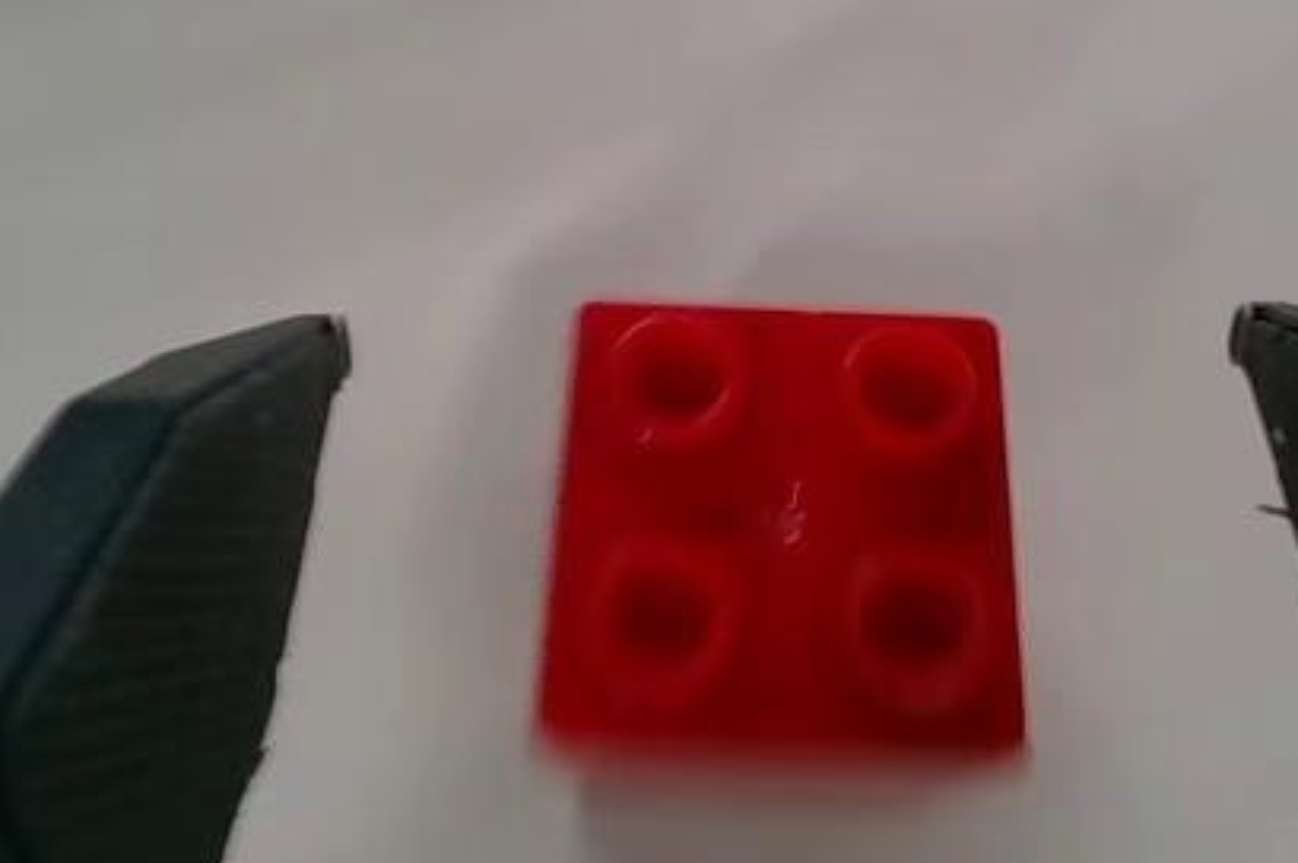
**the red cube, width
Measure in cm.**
3.6

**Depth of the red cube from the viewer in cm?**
10.0

